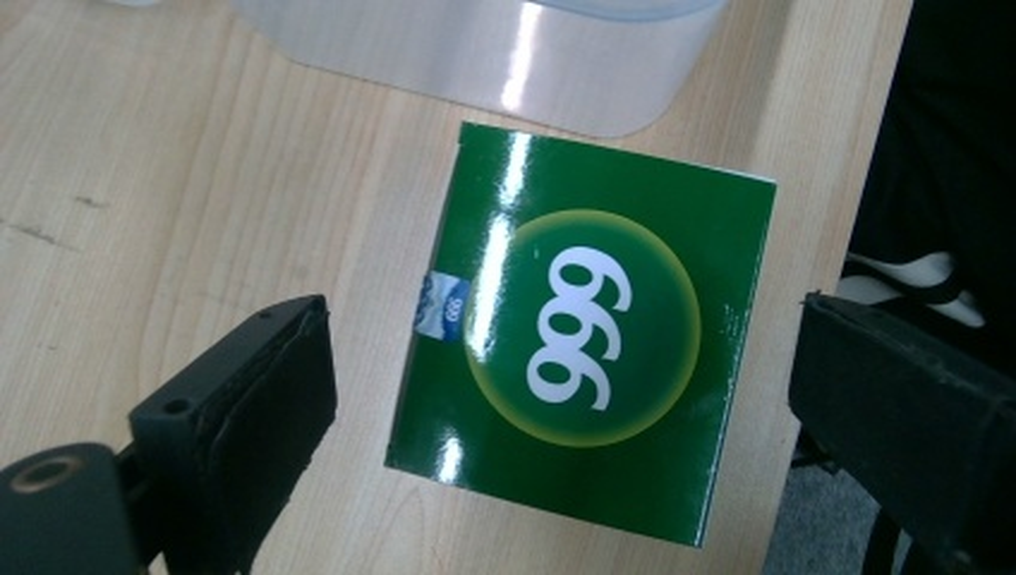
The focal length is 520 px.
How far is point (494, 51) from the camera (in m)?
0.153
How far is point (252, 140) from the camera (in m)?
0.210
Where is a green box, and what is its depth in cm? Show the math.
Pixel: (583, 312)
Endpoints: (542, 508), (619, 152)
Apparent size = sqrt((619 - 542)^2 + (508 - 152)^2) = 364 px
Real size: about 8.3 cm
Depth = focal length * real size / apparent size = 520 * 8.3 / 364 = 11.9 cm
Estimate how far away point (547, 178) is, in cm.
12.2
